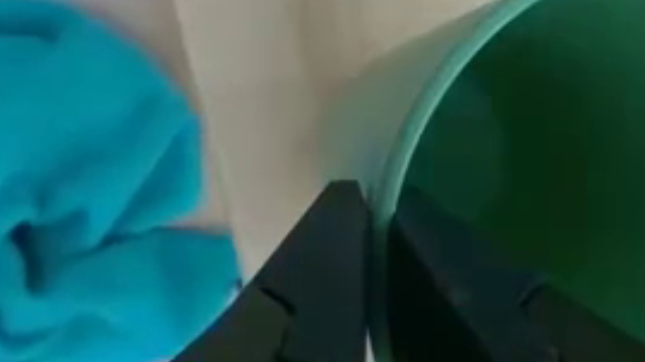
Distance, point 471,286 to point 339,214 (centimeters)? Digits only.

2.2

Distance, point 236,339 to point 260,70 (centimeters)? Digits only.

16.4

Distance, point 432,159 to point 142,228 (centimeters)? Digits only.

18.9

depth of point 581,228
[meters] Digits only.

0.179

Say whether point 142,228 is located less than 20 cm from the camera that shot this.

No

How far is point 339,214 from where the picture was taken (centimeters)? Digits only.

9.4

